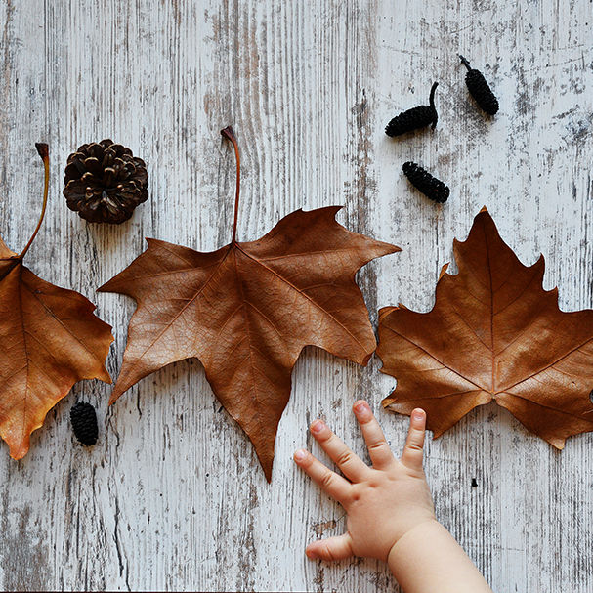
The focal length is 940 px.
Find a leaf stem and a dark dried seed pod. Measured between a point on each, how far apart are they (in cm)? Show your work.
Leaf stem: pixel (238, 175), depth ~ 61.5 cm
Dark dried seed pod: pixel (480, 89), depth ~ 62.3 cm
Offset in the image plane ~ 16.9 cm
Depth offset = 62.3 - 61.5 = 0.8 cm
Distance = sqrt(offset in the image plane**2 + depth offset**2) = sqrt(16.9**2 + 0.8**2) = 16.9 cm
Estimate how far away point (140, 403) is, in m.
0.634
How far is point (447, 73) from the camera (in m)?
0.636
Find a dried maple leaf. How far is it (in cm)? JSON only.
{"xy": [249, 313], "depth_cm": 61.5}
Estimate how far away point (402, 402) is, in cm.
62.8
